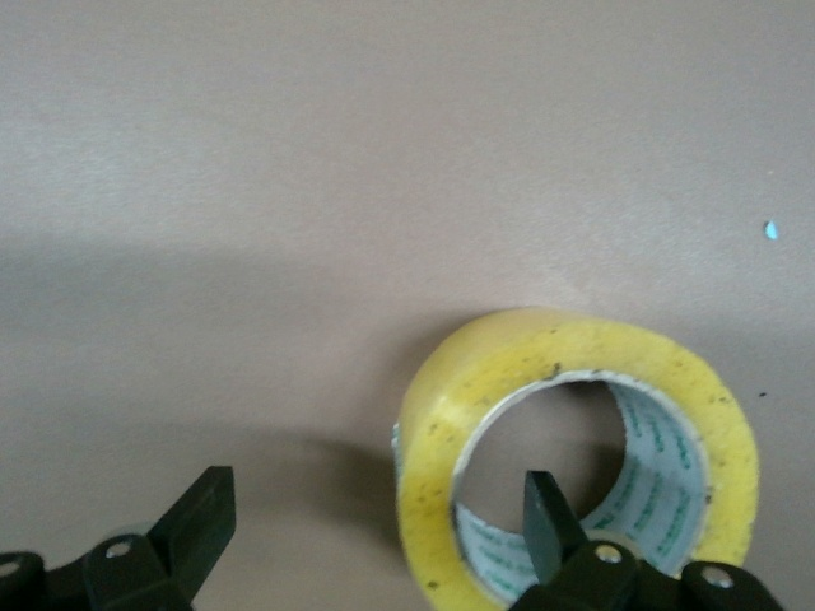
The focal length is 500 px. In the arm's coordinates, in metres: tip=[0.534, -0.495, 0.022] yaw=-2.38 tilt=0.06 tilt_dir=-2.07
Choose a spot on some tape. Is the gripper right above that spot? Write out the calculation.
Tape: at (683, 497)
Spot straight below the gripper: (380, 469)
Gap right in the picture ≈ 0.095 m
Gap up in the picture ≈ 0.004 m
Picture right, in the arm's axes = (cos(yaw), sin(yaw)) = (cos(-2.38), sin(-2.38)) = (-0.724, -0.690)
Picture up, in the arm's axes = (-sin(yaw), cos(yaw)) = (0.690, -0.724)
Move = gap right · picture right + gap up · picture up = 0.095 · (-0.724, -0.690) + 0.004 · (0.690, -0.724) = (-0.066, -0.068) m
Target = tip + move = (0.534, -0.495) + (-0.066, -0.068) = (0.468, -0.563) m
Length of the move = √((-0.066)² + (-0.068)²) = 0.095 m
Lined up (within 0.02 m)? 0.095 ≥ 0.02, so no
